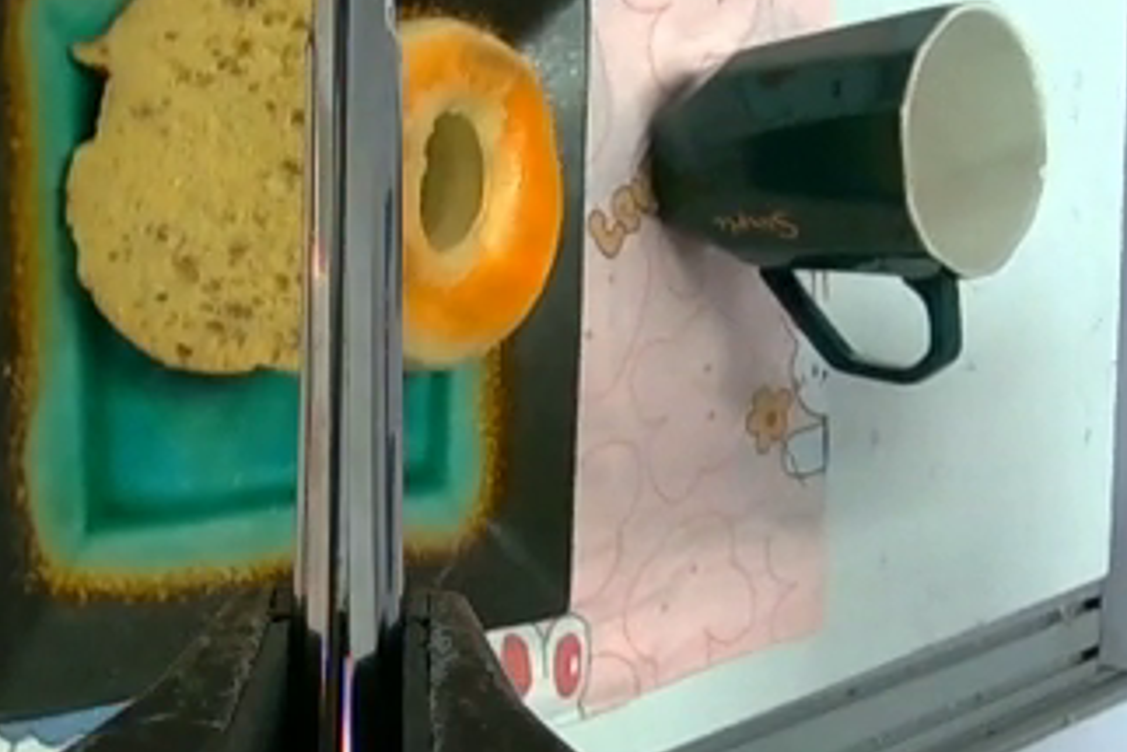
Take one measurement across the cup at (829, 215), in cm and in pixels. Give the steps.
Real size ≈ 10.8 cm
Endpoints: (711, 242), (1042, 168)
Apparent size = √((1042 − 711)² + (242 − 168)²) = 339 px
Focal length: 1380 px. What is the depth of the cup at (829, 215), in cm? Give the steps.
Depth = focal length × real size ÷ apparent size = 1380 × 10.8 ÷ 339 = 44.0 cm
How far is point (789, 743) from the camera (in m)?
0.593
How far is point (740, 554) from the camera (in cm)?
54.9
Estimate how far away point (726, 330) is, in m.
0.525
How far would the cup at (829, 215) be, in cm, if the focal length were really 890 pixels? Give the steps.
Depth = focal length × real size ÷ apparent size = 890 × 10.8 ÷ 339 = 28.4 cm
